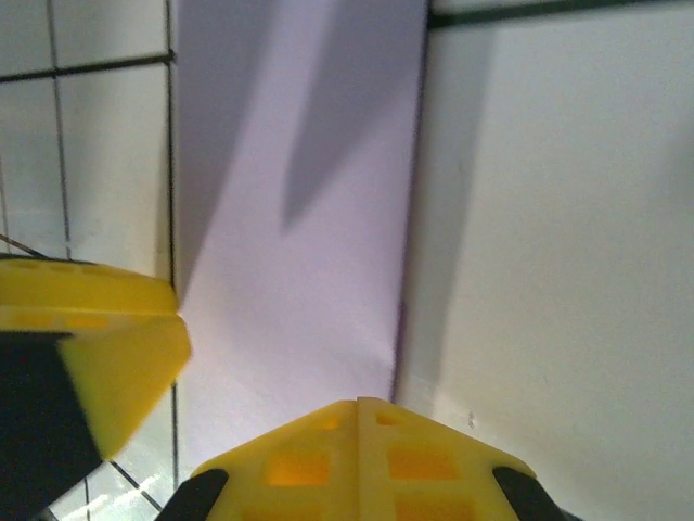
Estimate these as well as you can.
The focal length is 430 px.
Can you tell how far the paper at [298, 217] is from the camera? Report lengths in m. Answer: approx. 0.124 m
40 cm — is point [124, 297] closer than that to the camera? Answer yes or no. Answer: yes
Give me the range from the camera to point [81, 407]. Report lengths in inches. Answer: approx. 4.1 in
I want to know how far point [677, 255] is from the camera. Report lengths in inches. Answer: approx. 2.9 in
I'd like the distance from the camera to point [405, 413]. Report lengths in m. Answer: approx. 0.082 m
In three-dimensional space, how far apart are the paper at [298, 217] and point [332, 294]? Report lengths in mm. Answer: approx. 24 mm
